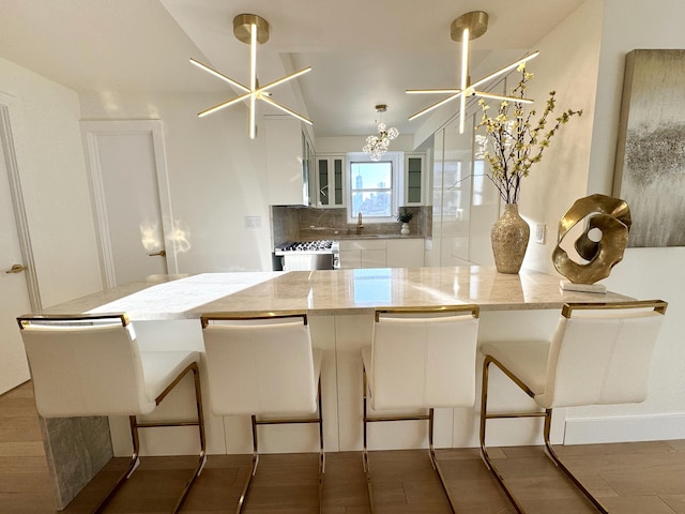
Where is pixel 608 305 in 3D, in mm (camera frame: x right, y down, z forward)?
(949, 174, 1048)

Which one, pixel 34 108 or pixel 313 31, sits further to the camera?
pixel 34 108

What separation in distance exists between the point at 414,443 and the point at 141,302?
1548 millimetres

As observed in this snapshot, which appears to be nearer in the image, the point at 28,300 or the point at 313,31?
the point at 313,31

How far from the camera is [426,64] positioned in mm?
2438

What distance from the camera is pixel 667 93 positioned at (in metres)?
1.35

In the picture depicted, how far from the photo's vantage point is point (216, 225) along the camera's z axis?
302 centimetres

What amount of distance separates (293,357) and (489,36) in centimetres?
195

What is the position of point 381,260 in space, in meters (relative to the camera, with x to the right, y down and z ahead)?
(0.62, 0.06, 4.67)

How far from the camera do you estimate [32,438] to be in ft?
5.72

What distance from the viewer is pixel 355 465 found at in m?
1.51

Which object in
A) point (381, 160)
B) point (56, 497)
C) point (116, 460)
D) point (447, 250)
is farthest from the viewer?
point (381, 160)

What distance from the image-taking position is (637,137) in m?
1.37

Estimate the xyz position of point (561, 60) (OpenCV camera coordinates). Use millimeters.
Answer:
(1160, -1041, 1557)

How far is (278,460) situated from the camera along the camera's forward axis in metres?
1.55

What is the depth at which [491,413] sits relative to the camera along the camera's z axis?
62.8 inches

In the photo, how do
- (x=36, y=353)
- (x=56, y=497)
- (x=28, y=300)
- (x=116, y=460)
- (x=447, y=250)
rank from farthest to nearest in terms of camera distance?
(x=447, y=250) → (x=28, y=300) → (x=116, y=460) → (x=56, y=497) → (x=36, y=353)

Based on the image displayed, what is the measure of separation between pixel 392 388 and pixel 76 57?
3105mm

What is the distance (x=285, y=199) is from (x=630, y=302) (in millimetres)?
2730

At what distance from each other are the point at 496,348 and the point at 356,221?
399 centimetres

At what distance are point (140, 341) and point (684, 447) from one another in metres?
2.96

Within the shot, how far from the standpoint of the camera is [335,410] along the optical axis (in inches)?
61.7
